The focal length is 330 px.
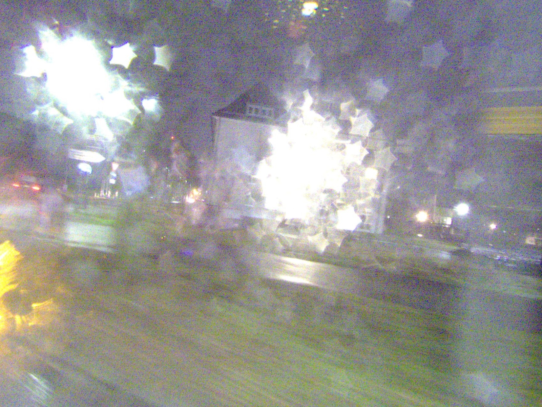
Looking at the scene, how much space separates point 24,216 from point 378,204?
4037 centimetres

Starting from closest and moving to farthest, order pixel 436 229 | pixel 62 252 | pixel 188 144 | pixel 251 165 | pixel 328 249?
1. pixel 62 252
2. pixel 328 249
3. pixel 188 144
4. pixel 251 165
5. pixel 436 229

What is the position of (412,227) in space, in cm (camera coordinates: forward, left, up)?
(4643, -1916, -308)

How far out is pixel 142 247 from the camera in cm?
915

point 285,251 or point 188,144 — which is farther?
point 188,144

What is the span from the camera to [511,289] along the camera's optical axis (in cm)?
257

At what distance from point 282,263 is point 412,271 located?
14.5 ft

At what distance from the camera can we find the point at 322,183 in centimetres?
4406

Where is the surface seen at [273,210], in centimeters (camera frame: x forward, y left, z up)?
(4302, -27, -86)

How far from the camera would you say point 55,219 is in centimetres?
753

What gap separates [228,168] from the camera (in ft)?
138

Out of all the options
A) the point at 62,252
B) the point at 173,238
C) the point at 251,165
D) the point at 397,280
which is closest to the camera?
the point at 62,252

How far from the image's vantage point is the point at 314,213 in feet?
144

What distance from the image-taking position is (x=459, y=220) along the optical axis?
3542 cm

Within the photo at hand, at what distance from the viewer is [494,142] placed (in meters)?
2.75

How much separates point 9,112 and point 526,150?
32.6ft

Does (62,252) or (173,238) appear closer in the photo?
(62,252)

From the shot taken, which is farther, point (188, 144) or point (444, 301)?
point (188, 144)

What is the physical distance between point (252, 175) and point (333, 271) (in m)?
34.2

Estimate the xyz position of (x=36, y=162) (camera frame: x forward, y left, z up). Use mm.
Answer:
(54686, 39760, 6595)

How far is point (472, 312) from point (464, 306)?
47 cm

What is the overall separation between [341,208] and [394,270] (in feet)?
112

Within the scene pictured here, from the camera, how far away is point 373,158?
45.1 m
